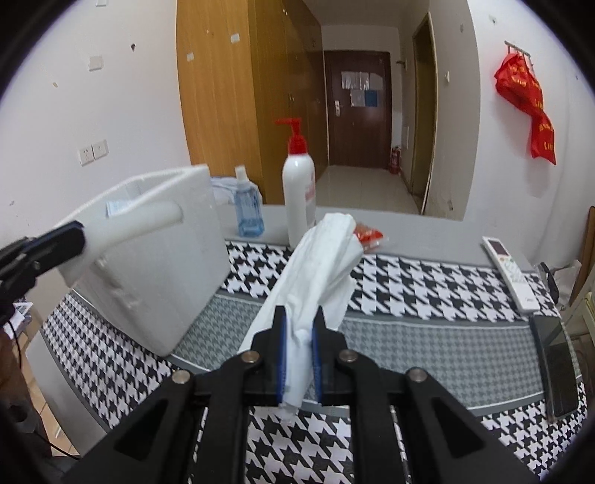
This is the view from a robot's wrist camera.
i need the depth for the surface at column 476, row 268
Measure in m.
0.29 m
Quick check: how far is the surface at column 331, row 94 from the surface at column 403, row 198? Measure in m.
2.07 m
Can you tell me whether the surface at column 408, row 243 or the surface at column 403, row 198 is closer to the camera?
the surface at column 408, row 243
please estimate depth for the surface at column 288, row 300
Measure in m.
0.12 m
